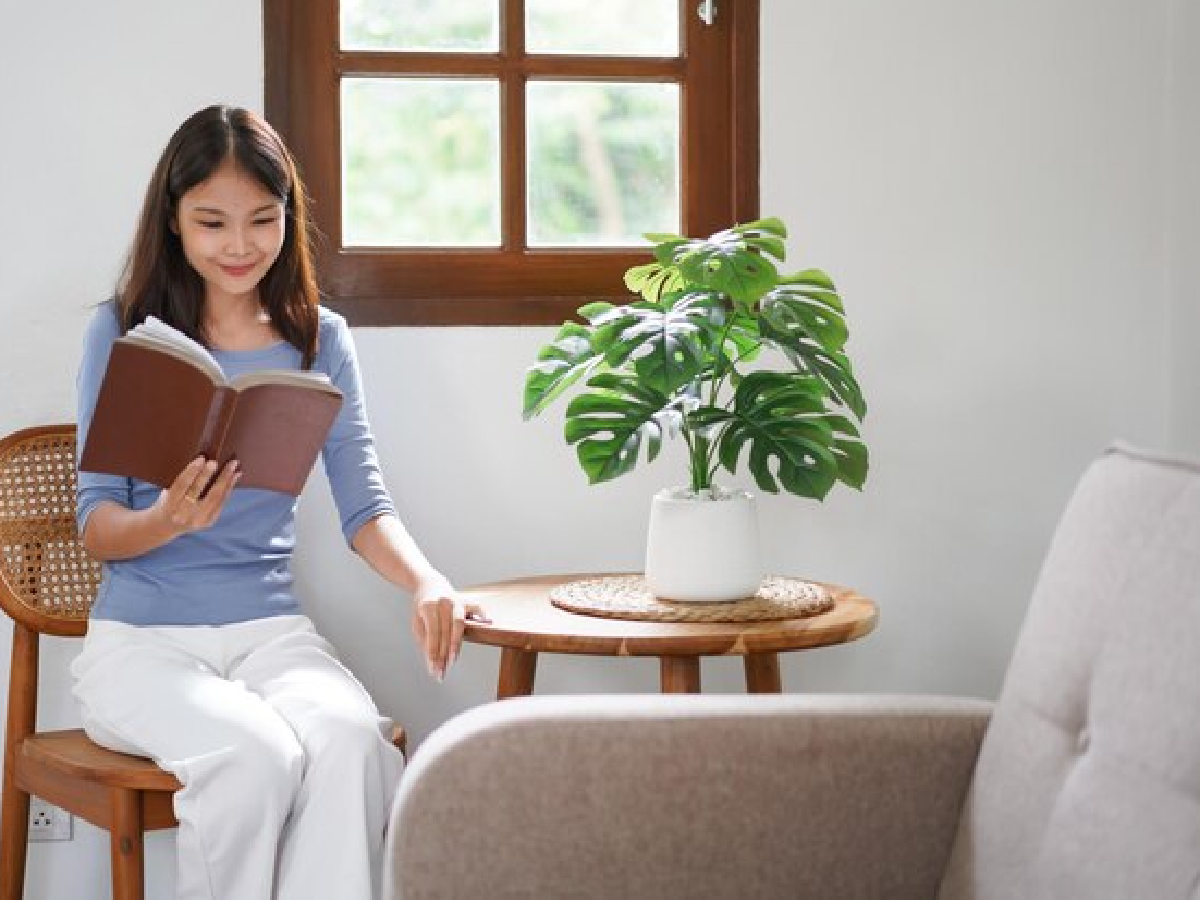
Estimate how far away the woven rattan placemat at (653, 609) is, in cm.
208.8
